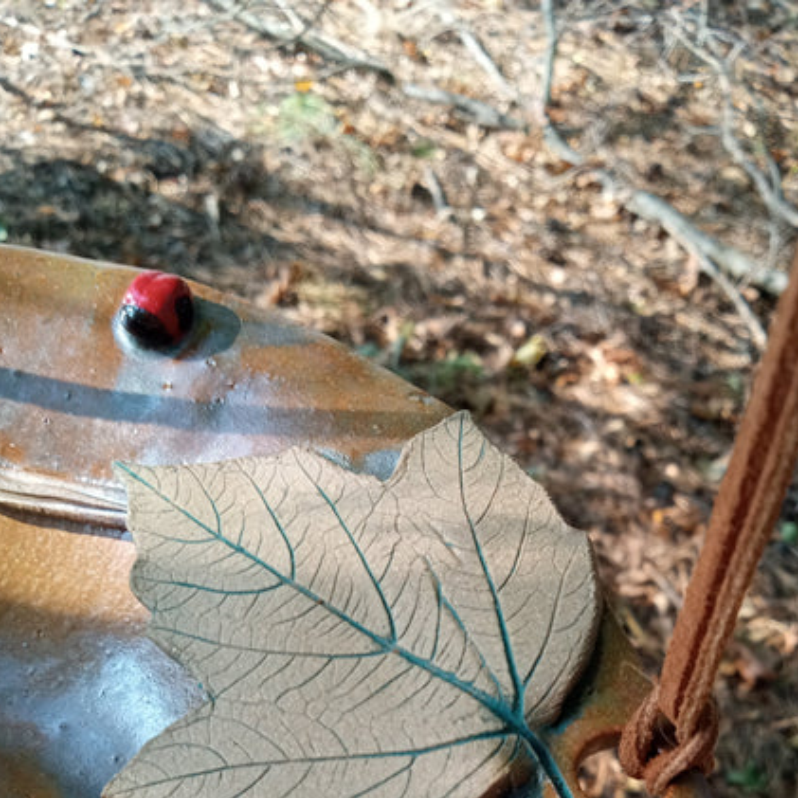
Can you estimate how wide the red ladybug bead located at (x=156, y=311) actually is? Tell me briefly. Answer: Roughly 12 millimetres.
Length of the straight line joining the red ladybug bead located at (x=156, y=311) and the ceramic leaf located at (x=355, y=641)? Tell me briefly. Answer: 67 millimetres or so.
